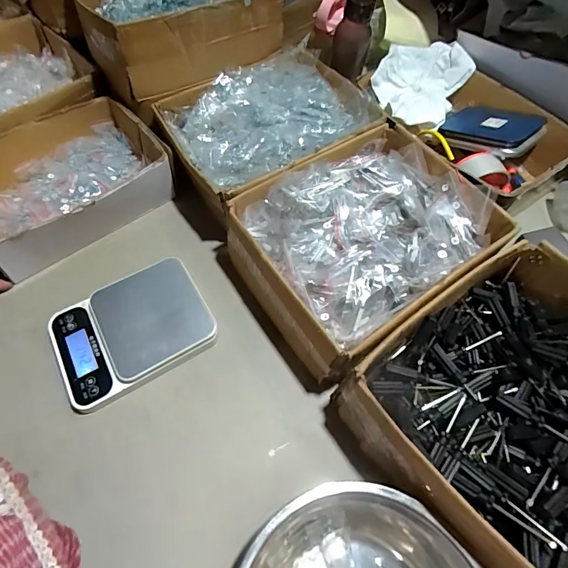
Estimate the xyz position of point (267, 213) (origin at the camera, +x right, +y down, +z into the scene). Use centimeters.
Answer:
(-2.6, -10.6, 57.0)

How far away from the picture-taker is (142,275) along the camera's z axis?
560 mm

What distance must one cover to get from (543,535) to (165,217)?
608 millimetres

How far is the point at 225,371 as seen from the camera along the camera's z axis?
1.867 feet

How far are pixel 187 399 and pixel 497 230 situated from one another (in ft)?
1.581

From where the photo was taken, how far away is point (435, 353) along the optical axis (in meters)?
0.496

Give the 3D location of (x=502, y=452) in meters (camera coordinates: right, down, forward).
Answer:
(0.231, 0.177, 0.470)

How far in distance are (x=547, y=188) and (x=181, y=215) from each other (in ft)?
2.102

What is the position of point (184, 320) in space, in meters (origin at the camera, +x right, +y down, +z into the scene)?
(-0.139, 0.047, 0.541)

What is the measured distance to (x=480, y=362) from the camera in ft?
1.693

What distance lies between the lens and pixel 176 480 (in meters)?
0.499

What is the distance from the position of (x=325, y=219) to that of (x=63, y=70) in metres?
0.669

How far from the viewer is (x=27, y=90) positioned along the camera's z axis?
724 mm

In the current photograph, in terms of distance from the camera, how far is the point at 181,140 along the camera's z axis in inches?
24.45

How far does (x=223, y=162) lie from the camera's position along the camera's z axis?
599 millimetres

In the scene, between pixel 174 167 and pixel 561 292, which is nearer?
pixel 561 292

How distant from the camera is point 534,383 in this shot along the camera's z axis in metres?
0.494

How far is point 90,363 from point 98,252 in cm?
18.5

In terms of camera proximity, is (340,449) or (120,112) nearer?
(340,449)

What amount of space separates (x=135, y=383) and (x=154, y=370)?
0.091 feet

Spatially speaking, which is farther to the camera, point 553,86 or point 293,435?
point 553,86
